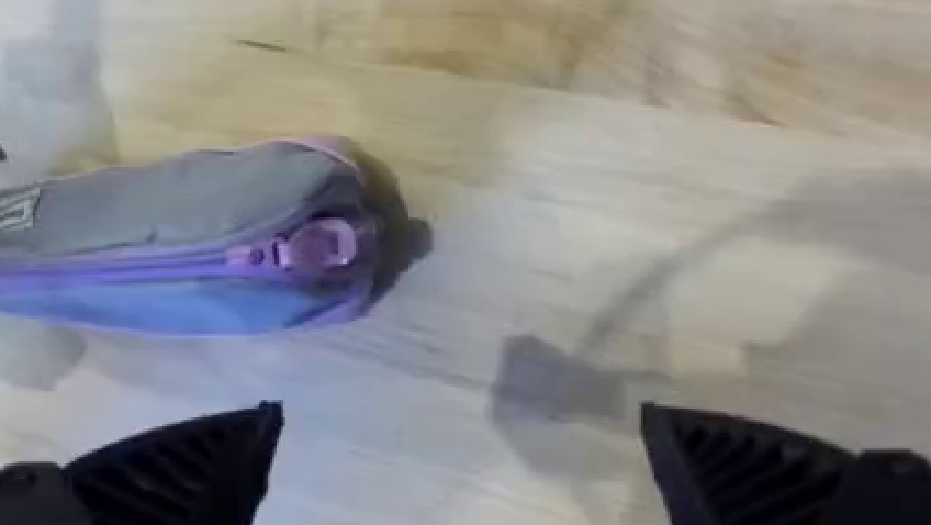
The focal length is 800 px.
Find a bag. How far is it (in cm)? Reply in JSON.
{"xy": [161, 233], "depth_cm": 30.4}
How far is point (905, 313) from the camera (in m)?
0.311
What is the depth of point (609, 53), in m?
0.335
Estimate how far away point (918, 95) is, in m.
0.302
